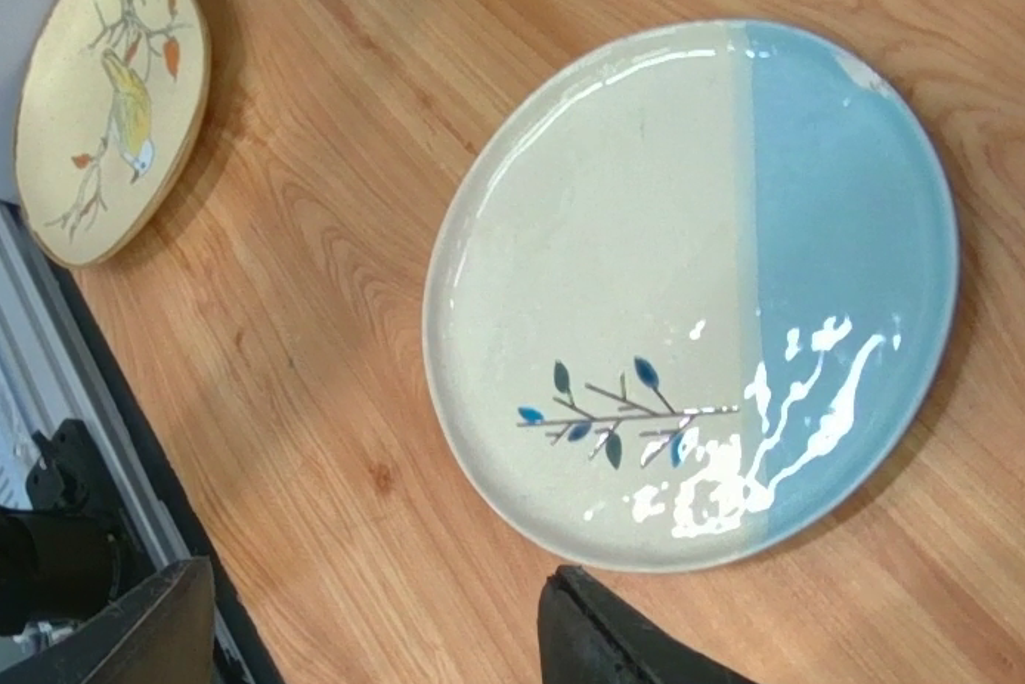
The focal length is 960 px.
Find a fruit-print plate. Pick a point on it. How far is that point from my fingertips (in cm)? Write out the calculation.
Where the fingertips would meet: pixel (370, 577), depth ≈ 14.9 cm
Fruit-print plate: pixel (691, 279), depth ≈ 35.6 cm
Ahead = object depth - fingertip depth = 35.6 - 14.9 = 20.7 cm
Right of the fingertips ≈ 12.0 cm
Down from the fingertips ≈ -8.7 cm
Distance = sqrt(ahead^2 + right^2 + down^2) = sqrt(20.7^2 + 12.0^2 + (-8.7)^2) = 25.5 cm
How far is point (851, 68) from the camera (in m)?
0.319
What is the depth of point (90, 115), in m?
0.619
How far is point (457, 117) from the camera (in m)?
0.441
